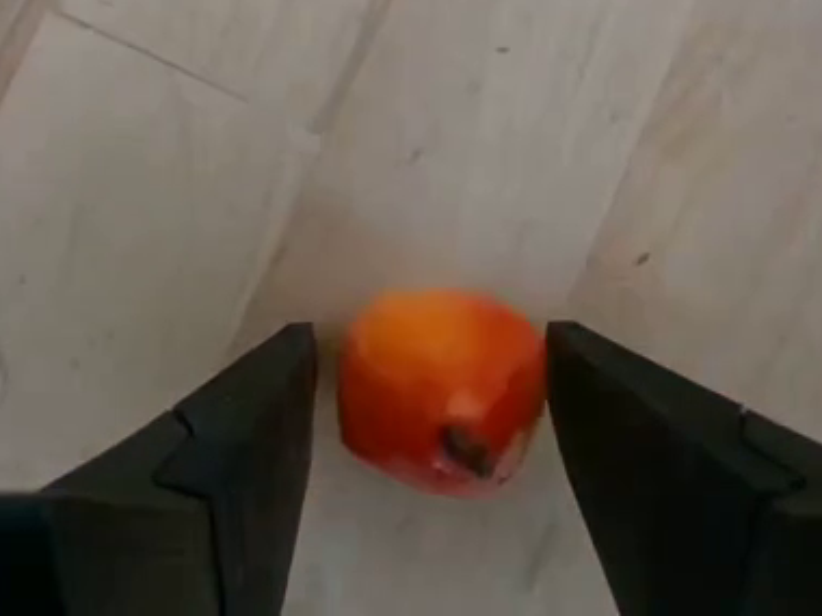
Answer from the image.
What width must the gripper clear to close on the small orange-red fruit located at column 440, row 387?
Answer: Something like 2.9 cm.
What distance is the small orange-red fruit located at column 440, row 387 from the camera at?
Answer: I'd estimate 9.2 cm.
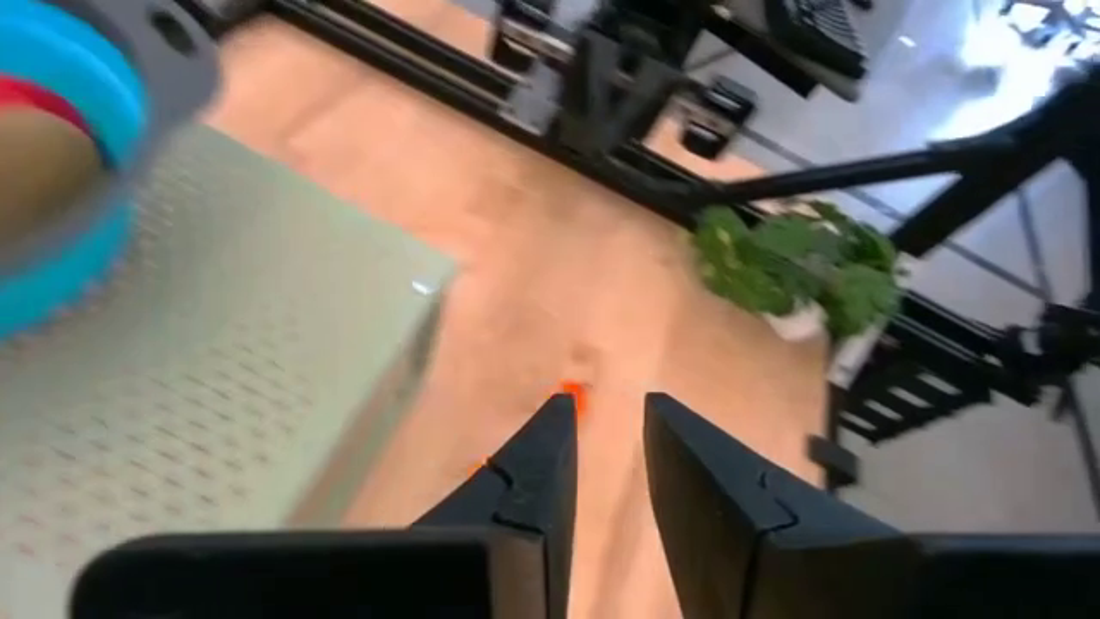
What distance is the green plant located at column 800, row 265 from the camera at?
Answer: I'd estimate 54.6 cm.
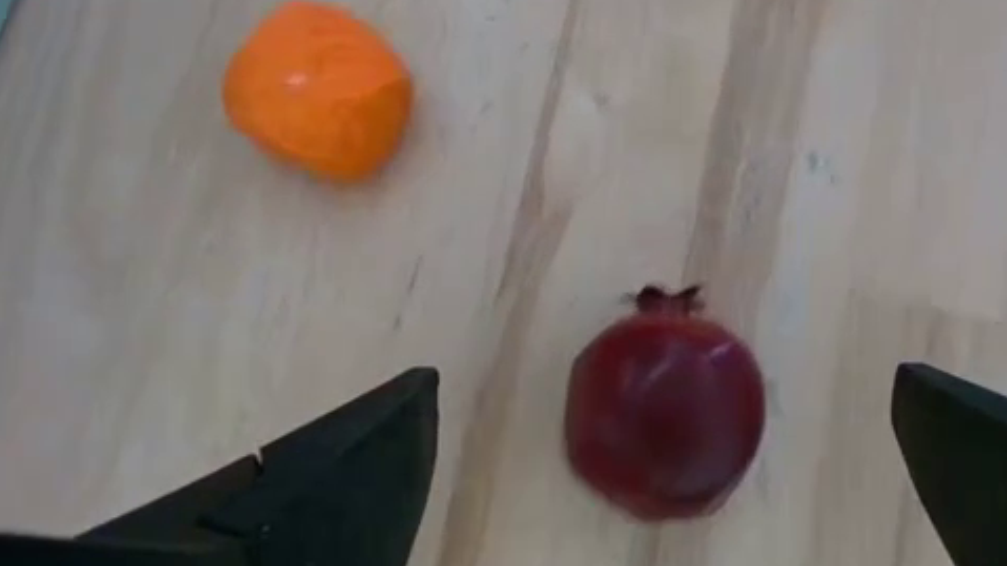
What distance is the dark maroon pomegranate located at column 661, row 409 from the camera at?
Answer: I'd estimate 13.9 cm.
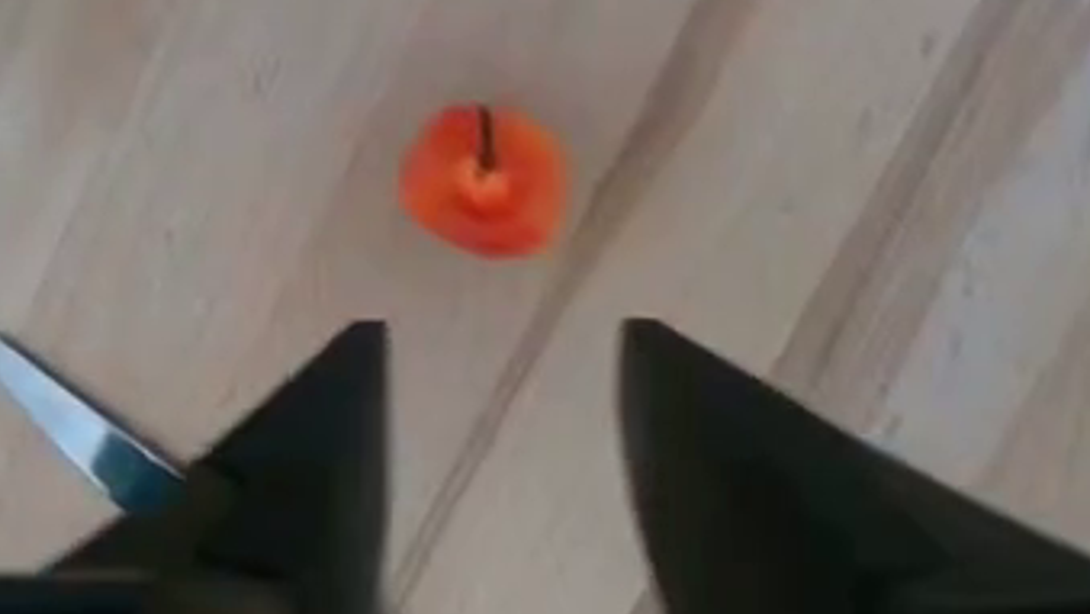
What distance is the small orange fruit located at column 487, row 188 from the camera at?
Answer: I'd estimate 18.5 cm.
